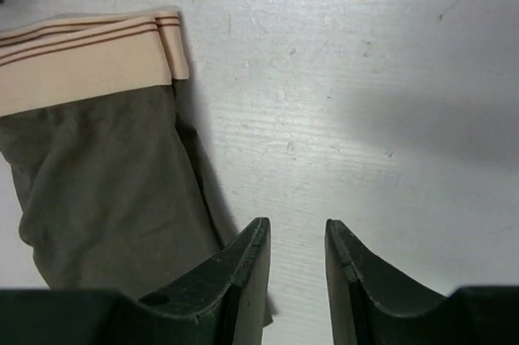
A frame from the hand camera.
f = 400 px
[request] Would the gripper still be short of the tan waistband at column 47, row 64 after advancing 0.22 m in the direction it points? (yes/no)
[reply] No
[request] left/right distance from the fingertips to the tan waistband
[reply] 0.147 m to the left
